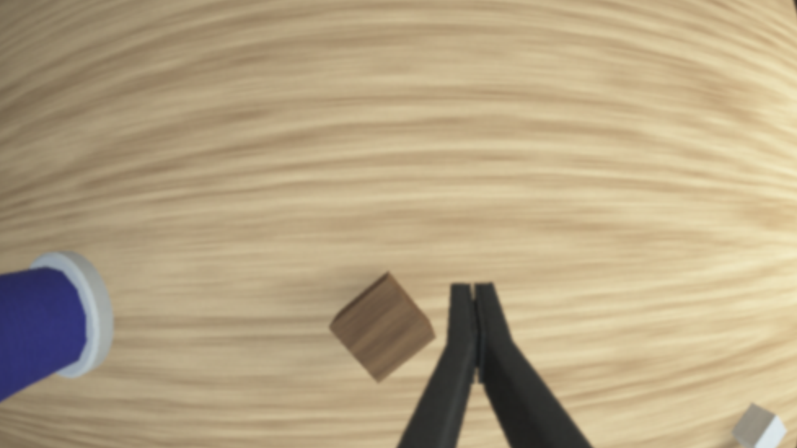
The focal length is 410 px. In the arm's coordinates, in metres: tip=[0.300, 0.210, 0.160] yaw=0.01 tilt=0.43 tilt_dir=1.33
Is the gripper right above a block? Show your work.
Block: at (382, 328)
Where the gripper would land: (437, 272)
Gap right in the picture ≈ -0.032 m
Gap up in the picture ≈ -0.023 m
Picture right, in the arm's axes = (cos(yaw), sin(yaw)) = (cos(0.01), sin(0.01)) = (1.000, 0.010)
Picture up, in the arm's axes = (-sin(yaw), cos(yaw)) = (-0.010, 1.000)
Move = gap right * picture right + gap up * picture up = -0.032 * (1.000, 0.010) + (-0.023) * (-0.010, 1.000) = (-0.032, -0.023) m
Target = tip + move = (0.300, 0.210) + (-0.032, -0.023) = (0.268, 0.187) m
Length of the move = sqrt((-0.032)^2 + (-0.023)^2) = 0.039 m
Lined up (within 0.02 m)? 0.039 >= 0.02, so no
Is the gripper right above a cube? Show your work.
Cube: at (758, 430)
Where the gripper would land: (437, 272)
Gap right in the picture ≈ 0.268 m
Gap up in the picture ≈ -0.143 m
Picture right, in the arm's axes = (cos(yaw), sin(yaw)) = (cos(0.01), sin(0.01)) = (1.000, 0.010)
Picture up, in the arm's axes = (-sin(yaw), cos(yaw)) = (-0.010, 1.000)
Move = gap right * picture right + gap up * picture up = 0.268 * (1.000, 0.010) + (-0.143) * (-0.010, 1.000) = (0.269, -0.140) m
Target = tip + move = (0.300, 0.210) + (0.269, -0.140) = (0.569, 0.070) m
Length of the move = sqrt(0.269^2 + (-0.140)^2) = 0.303 m
Lined up (within 0.02 m)? 0.303 >= 0.02, so no
